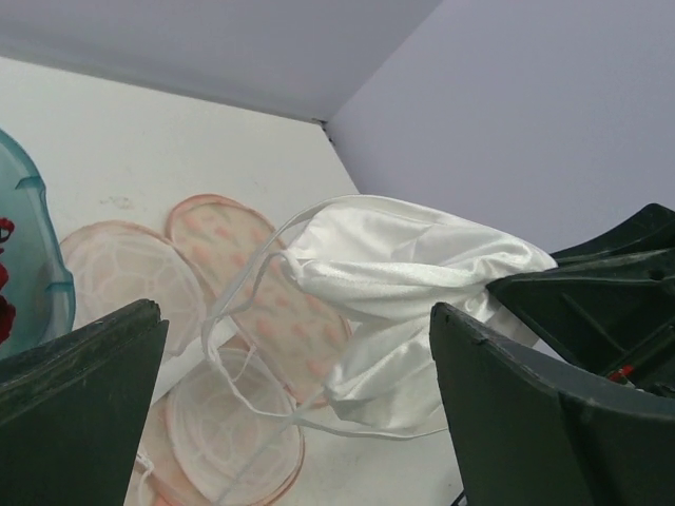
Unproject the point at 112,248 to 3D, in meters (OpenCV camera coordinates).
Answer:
(-0.232, -0.005, 0.455)

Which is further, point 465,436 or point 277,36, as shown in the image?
point 277,36

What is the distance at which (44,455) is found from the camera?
8.0cm

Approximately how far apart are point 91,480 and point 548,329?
0.740ft

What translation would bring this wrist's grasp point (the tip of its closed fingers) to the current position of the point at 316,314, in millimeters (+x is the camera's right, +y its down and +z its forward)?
(-15, 67, 487)

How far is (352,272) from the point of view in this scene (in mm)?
237

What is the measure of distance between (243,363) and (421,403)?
310mm

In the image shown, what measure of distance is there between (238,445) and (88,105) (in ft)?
1.467

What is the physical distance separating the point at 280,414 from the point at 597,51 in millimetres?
707

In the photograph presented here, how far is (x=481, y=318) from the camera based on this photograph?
0.240 m

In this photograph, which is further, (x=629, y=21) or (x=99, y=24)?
(x=629, y=21)

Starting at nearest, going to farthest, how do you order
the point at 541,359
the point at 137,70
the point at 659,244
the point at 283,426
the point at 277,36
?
the point at 541,359 → the point at 659,244 → the point at 283,426 → the point at 137,70 → the point at 277,36

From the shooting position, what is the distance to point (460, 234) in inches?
9.89

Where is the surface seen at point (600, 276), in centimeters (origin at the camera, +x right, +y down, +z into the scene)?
(13.4, 1.2, 24.0)

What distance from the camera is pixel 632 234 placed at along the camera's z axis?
26.8 cm

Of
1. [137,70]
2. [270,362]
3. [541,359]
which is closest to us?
[541,359]

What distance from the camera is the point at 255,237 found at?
0.633m

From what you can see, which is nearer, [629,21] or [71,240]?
[71,240]

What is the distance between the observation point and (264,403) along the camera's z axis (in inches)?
19.40

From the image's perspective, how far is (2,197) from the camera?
13.85 inches

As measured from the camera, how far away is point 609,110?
2.352 feet

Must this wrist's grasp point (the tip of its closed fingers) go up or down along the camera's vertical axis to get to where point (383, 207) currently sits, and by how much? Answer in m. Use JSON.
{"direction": "up", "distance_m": 0.046}

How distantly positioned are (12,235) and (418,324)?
320mm

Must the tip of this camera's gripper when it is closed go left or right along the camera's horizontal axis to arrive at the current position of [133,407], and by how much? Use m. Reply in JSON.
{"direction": "left", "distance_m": 0.041}

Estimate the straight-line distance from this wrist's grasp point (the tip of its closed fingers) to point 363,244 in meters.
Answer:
0.122

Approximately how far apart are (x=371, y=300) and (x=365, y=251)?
4.1 centimetres

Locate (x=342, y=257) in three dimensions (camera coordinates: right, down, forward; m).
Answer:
(0.002, 0.003, 0.261)
